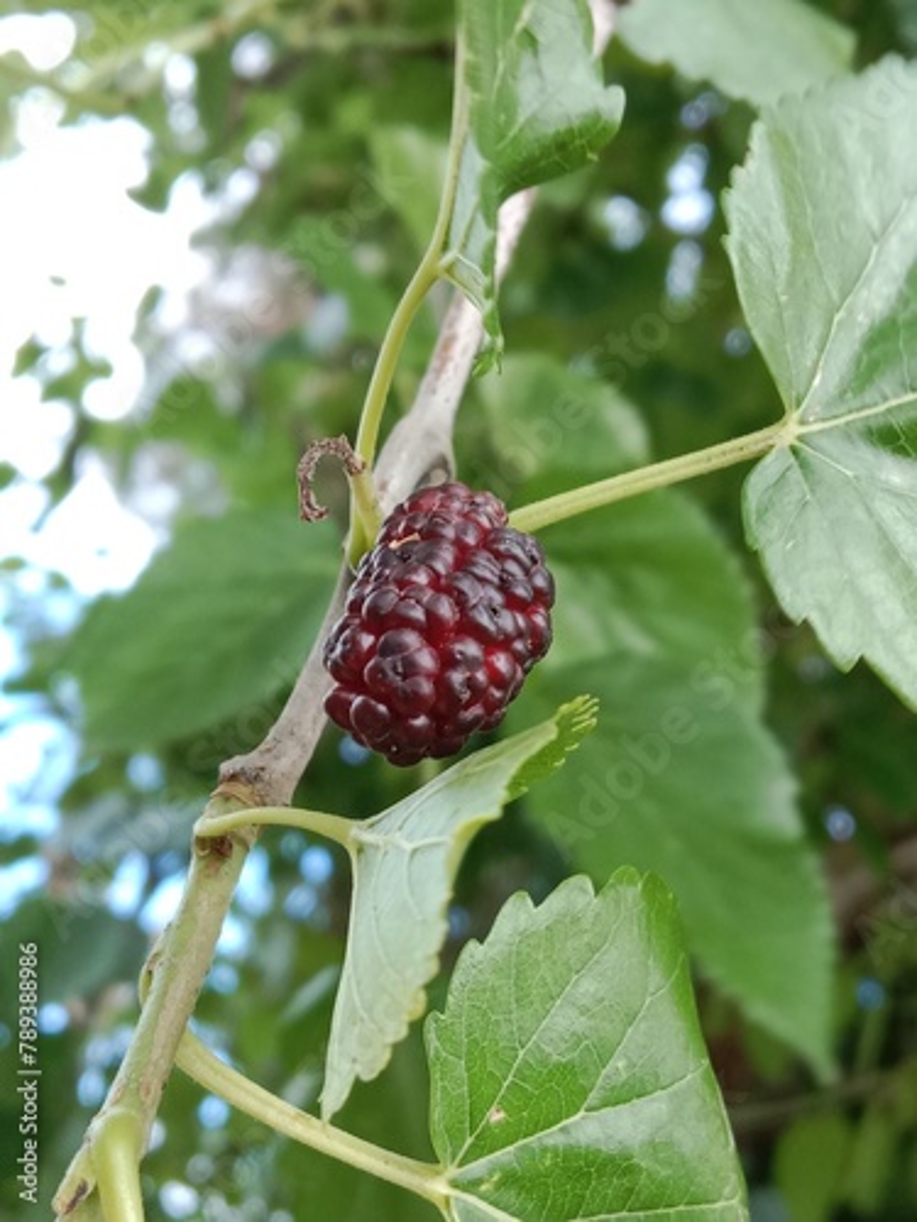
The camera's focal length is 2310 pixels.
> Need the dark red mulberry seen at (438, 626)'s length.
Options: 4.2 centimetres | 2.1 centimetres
2.1 centimetres
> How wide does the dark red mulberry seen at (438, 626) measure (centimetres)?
1.5 centimetres
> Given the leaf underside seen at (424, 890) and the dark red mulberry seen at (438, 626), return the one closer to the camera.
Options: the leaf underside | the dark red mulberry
the leaf underside
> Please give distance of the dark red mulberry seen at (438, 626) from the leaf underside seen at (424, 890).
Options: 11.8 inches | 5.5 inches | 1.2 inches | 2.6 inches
1.2 inches
